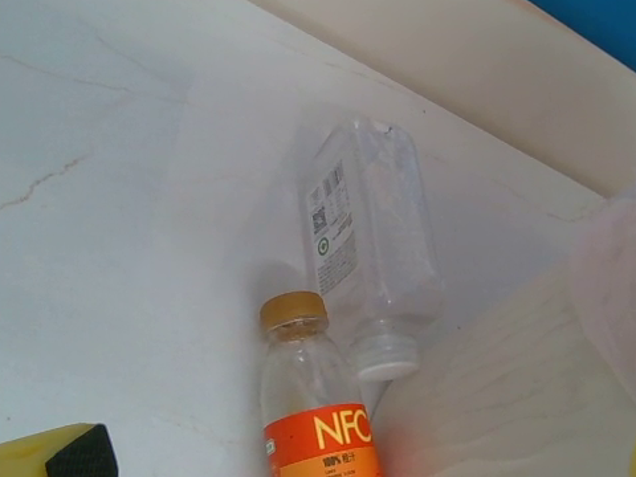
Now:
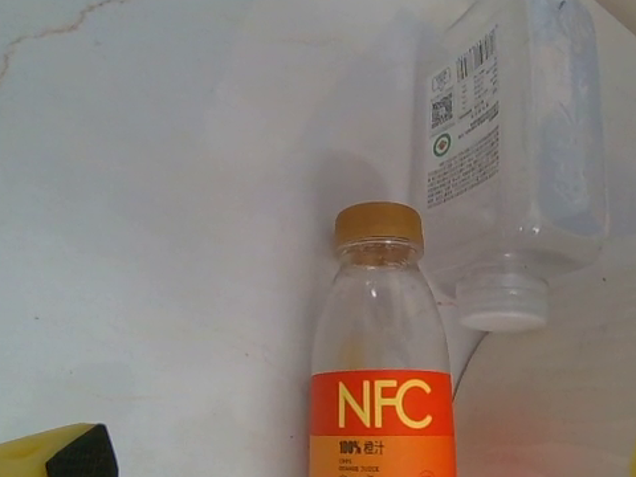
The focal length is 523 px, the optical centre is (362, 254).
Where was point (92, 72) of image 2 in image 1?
[42, 233]
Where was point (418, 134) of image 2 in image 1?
[306, 238]
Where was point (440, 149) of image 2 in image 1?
[322, 249]
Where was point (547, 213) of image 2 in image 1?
[394, 287]
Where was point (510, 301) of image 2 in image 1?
[384, 356]
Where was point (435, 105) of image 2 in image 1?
[314, 216]
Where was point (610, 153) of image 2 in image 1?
[473, 226]
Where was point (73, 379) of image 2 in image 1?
hidden
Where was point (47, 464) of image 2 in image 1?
on the gripper
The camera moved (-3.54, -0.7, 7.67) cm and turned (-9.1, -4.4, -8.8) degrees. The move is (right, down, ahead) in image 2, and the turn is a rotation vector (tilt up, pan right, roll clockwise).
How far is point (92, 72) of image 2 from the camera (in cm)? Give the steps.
Match in image 1: (42, 233)
Lens distortion: small
Corrected for the turn = (42, 233) rotated by (9.1, 4.4, 8.8) degrees = (100, 106)
Parallax in y = 106 - 72 = 34 px
Pixels from centre = 106 - 254 = -148 px
Depth = (focal length * move down - pixels from centre * move ahead) / parallax = (523 * (-0.7) - (-148) * 7.67) / 34 = (-366.1 - (-1135.16)) / 34 = 769.06 / 34 = 22.6 cm
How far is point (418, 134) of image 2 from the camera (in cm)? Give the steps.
Match in image 1: (306, 238)
Lens distortion: small
Corrected for the turn = (306, 238) rotated by (9.1, 4.4, 8.8) degrees = (355, 149)
Parallax in x = 355 - 418 = -63 px
Pixels from centre = 355 - 362 = -7 px
Depth = (focal length * move right - pixels from centre * move ahead) / parallax = (523 * (-3.54) - (-7) * 7.67) / (-63) = (-1851.42 - (-53.69)) / (-63) = -1797.73 / (-63) = 28.5 cm
